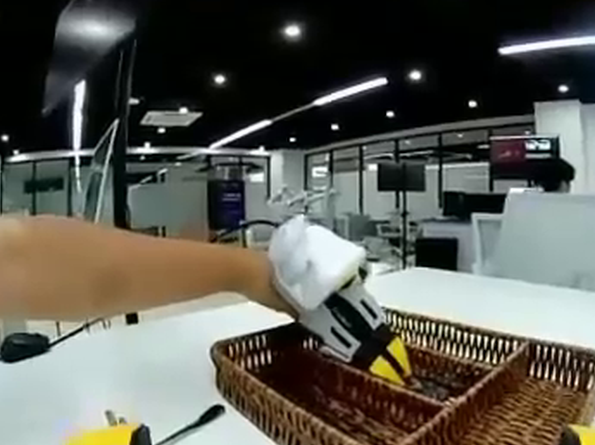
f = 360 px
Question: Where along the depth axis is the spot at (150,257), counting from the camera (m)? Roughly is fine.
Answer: That's 0.33 metres.

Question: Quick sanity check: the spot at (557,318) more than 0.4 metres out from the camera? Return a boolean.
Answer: True

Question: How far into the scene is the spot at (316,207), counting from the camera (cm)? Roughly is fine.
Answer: 580 centimetres, roughly.

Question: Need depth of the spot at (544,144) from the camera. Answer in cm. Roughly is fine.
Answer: 237 centimetres.

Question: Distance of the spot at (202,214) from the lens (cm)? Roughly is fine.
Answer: 572 centimetres or so.

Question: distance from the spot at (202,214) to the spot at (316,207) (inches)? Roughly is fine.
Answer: That's roughly 72 inches.

